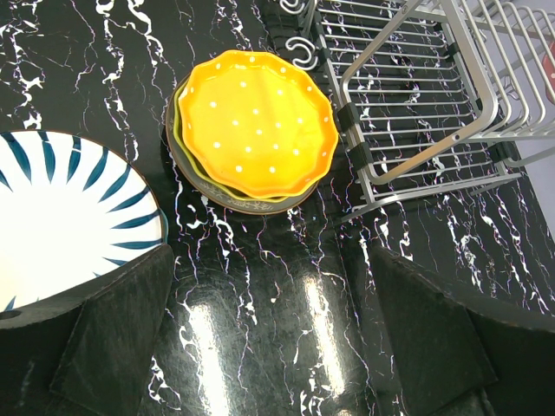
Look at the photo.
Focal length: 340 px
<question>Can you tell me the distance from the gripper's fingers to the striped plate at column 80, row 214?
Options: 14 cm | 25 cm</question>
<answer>25 cm</answer>
